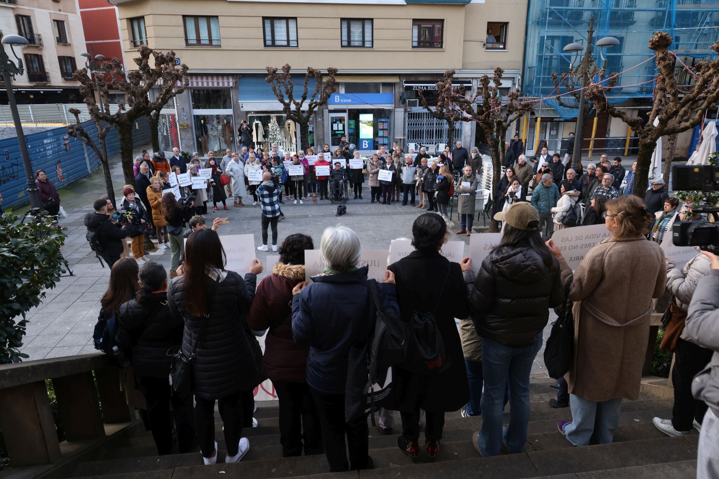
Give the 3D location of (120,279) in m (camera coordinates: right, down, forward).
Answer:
(-1.90, 0.32, 3.67)

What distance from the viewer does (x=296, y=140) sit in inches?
955

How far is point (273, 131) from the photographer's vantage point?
78.6 feet

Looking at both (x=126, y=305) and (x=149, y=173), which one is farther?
(x=149, y=173)

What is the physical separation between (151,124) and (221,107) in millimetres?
5775

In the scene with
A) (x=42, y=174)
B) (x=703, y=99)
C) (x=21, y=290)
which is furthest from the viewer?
(x=42, y=174)

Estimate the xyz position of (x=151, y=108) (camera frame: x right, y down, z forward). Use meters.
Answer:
(-5.41, -3.42, 12.06)

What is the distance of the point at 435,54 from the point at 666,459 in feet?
78.2

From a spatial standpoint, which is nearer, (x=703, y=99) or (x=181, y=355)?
(x=181, y=355)

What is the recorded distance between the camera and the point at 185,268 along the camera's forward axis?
125 inches

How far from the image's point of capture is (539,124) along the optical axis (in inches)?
965

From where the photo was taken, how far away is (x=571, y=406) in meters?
3.41

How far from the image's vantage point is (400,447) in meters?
3.34

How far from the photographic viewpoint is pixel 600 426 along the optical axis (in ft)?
11.1

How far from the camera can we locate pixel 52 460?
3.12 m

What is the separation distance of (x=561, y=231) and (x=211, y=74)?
73.9 feet

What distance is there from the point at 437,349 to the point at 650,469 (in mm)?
1370

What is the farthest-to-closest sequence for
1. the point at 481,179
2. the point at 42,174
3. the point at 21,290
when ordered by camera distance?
the point at 481,179 → the point at 42,174 → the point at 21,290

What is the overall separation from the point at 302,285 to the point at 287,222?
9.87 m

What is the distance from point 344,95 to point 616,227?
2224 centimetres

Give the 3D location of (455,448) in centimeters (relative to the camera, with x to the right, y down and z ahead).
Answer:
(72, 156, 346)

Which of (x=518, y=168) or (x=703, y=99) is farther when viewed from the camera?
(x=518, y=168)

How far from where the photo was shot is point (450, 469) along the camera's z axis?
9.36 ft
